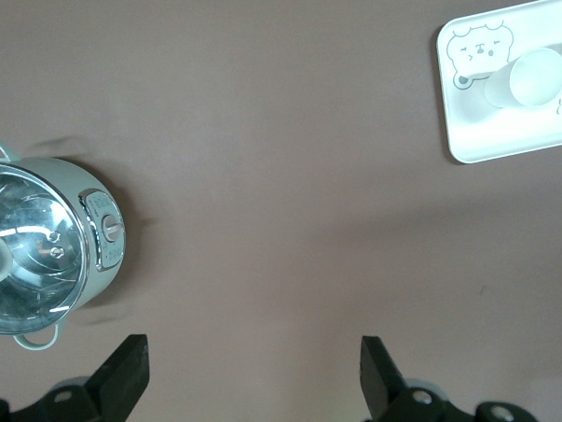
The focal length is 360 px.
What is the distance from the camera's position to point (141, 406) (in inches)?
26.00

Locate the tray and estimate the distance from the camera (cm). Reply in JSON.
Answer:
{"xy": [470, 141], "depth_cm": 58.7}

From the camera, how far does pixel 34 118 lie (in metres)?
0.583

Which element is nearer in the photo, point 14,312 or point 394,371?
point 394,371

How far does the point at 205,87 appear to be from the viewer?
22.70 inches

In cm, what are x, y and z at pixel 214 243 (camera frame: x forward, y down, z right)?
(61.5, 5.5, -11.3)

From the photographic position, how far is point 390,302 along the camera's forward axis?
0.629 metres

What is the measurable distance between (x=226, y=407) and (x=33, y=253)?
425 millimetres

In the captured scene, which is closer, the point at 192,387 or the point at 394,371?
the point at 394,371

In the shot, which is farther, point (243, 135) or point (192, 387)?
point (192, 387)

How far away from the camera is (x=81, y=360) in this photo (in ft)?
2.125

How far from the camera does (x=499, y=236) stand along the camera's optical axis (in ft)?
2.009

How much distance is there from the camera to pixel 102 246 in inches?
19.91

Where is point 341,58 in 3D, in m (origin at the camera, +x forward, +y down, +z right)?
(0.571, -0.239, 0.095)

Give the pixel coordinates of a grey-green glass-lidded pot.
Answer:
(32, 247)

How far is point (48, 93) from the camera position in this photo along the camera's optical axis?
0.577 m

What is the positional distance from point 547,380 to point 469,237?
0.312 meters

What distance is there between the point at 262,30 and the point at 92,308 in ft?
1.811

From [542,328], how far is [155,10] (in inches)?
33.14
